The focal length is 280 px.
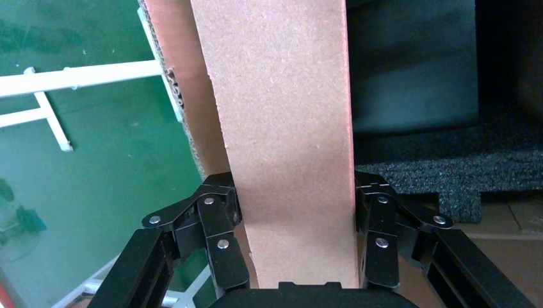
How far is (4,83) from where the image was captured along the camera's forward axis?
61.9 cm

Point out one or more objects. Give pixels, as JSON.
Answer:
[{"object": "slab", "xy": [281, 128]}]

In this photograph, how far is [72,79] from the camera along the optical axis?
0.729 meters
